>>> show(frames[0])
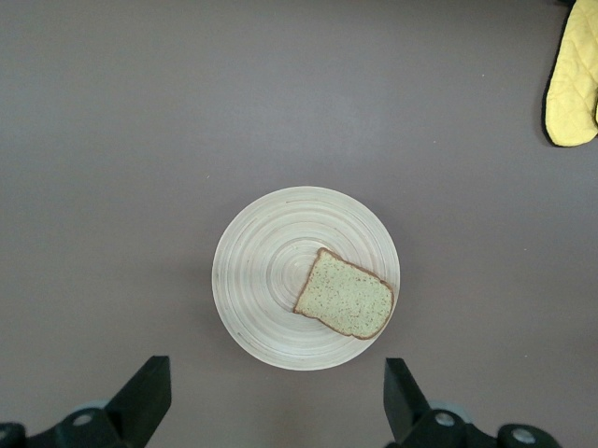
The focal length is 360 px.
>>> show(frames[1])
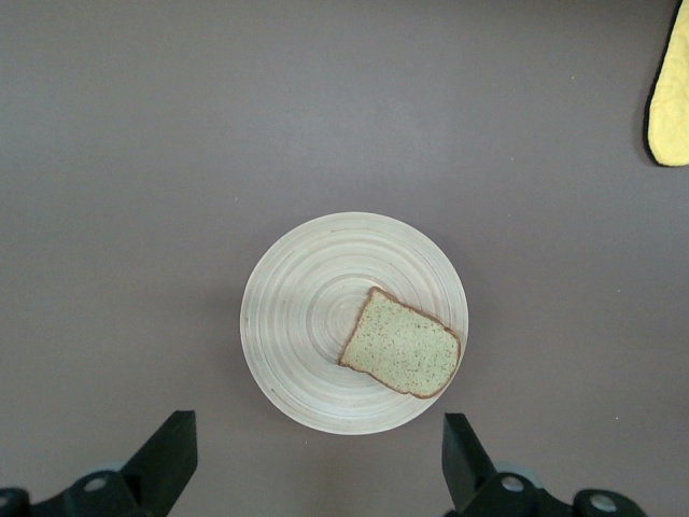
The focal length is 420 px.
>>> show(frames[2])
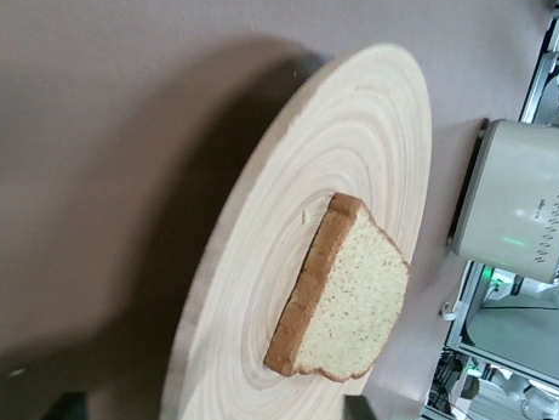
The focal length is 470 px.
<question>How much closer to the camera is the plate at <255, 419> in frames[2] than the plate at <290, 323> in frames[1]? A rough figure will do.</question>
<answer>281 mm</answer>
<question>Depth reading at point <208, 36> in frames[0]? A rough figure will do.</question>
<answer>560 mm</answer>
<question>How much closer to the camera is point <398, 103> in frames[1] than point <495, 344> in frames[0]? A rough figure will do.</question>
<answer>89 mm</answer>
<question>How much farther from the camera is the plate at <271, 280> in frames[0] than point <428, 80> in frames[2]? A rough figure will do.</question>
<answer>126 mm</answer>
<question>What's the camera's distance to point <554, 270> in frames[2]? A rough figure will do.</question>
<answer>785 mm</answer>
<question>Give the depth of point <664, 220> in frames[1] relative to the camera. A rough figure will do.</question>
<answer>571 mm</answer>
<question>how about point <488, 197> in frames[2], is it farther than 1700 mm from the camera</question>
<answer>No</answer>
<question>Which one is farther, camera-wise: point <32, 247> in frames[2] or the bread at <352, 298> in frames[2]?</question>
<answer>The bread at <352, 298> in frames[2]</answer>
